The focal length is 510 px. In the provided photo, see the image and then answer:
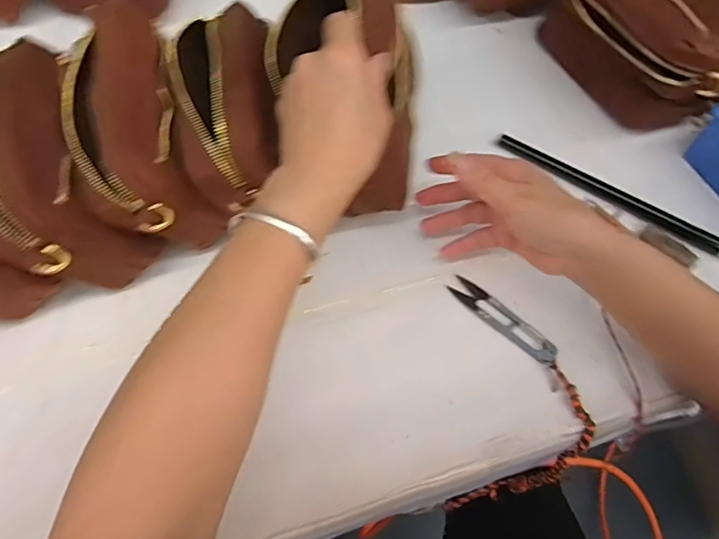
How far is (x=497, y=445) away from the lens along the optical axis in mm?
371

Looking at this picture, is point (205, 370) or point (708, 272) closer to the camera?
point (205, 370)

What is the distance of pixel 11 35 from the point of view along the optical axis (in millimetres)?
587

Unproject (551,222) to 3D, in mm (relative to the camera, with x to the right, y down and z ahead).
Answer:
(135, -33, 357)

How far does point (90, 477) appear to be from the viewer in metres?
0.23

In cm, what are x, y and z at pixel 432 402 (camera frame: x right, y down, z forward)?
(5.5, 10.1, 38.6)

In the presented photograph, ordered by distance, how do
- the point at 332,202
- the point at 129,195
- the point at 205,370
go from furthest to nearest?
the point at 129,195
the point at 332,202
the point at 205,370

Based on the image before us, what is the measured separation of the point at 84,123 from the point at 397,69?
22.9 centimetres

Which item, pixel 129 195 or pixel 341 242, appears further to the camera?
pixel 341 242

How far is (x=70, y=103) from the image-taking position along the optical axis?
36.4 cm

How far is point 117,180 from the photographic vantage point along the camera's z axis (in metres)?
0.36

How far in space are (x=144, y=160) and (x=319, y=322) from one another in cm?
18.0

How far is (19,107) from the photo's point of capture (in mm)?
354

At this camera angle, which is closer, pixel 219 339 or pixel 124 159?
pixel 219 339

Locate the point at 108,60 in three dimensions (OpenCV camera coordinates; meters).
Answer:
(-0.188, -0.157, 0.383)

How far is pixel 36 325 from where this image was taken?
1.358ft

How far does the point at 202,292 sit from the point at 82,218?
15.6 centimetres

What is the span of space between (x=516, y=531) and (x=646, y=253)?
1.164 ft

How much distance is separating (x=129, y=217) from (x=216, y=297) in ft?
0.46

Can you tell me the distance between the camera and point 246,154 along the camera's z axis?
357mm

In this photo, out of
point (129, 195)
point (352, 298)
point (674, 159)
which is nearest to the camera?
point (129, 195)

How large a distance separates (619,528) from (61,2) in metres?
1.25

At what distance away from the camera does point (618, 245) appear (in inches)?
13.73
